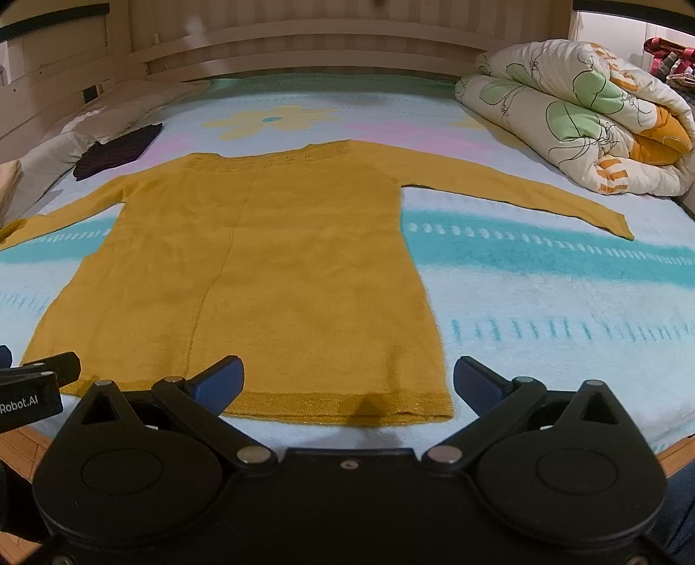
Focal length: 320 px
Operator: Compare the depth of pixel (261, 231) and the rolled quilt near (578, 117). Which is farther?
Robot: the rolled quilt near (578, 117)
Operator: Compare the depth of pixel (494, 429) and the dark folded garment near (117, 150). Which is farther?
Robot: the dark folded garment near (117, 150)
Operator: Compare the depth of pixel (334, 444) and pixel (599, 243). Which is farther?
Robot: pixel (599, 243)
Operator: Compare the depth of pixel (261, 275) and pixel (156, 391). Which is farther?
Robot: pixel (261, 275)
Operator: Report the depth value at pixel (313, 244).
Robot: 32.1 cm
